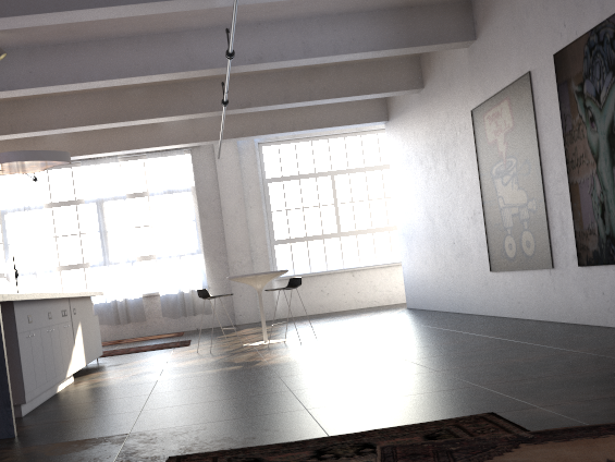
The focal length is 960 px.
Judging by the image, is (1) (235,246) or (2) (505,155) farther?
(1) (235,246)

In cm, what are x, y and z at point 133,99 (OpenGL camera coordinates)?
(-263, 197, -1460)

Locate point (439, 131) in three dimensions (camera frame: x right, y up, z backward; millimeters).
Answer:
(1941, 1463, -14453)

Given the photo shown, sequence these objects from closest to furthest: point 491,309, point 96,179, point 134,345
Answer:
1. point 491,309
2. point 134,345
3. point 96,179

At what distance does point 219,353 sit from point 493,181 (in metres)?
4.03

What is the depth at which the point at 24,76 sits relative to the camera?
1161 centimetres

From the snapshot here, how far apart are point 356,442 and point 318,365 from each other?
4.29m

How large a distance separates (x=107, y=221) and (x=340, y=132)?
527cm

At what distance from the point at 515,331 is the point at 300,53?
14.5 ft

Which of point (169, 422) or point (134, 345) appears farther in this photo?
point (134, 345)

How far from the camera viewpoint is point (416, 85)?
15.1 m

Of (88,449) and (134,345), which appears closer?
(88,449)

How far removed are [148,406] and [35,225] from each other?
44.5 ft

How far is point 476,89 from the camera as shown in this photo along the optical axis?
1244cm

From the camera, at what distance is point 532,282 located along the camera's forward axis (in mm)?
11081

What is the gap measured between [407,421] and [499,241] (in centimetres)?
739

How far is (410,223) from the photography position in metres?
17.0

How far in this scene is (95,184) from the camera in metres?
20.0

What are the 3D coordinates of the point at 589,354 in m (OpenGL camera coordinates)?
(2.05, -0.90, -7.04)

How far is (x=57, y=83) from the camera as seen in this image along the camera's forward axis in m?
11.6

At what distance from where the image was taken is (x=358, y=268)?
20612 mm

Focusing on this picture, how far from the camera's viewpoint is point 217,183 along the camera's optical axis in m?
20.3

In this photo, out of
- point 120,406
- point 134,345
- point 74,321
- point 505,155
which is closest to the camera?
point 120,406
